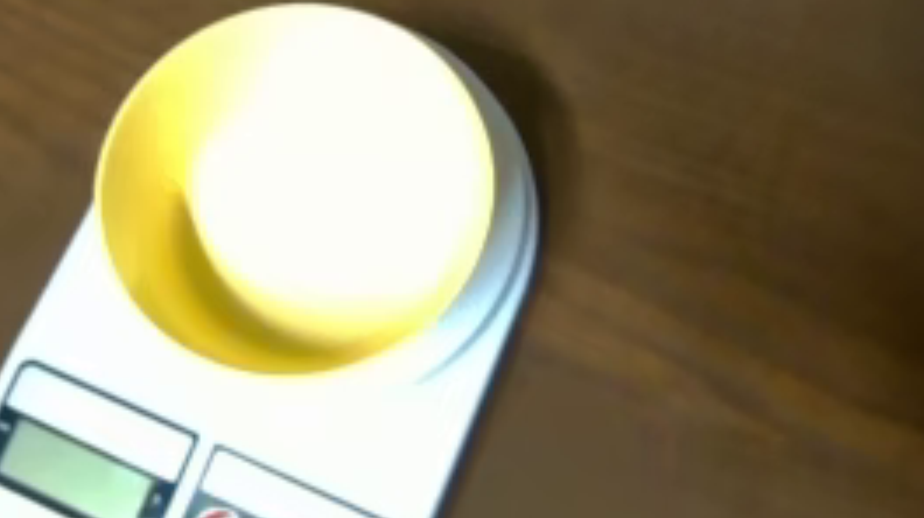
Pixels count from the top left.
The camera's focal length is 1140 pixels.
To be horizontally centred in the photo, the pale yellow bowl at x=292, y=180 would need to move right.
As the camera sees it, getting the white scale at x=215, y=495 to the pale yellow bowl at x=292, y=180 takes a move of 0.9 in right, 4.0 in up and 0.6 in forward.
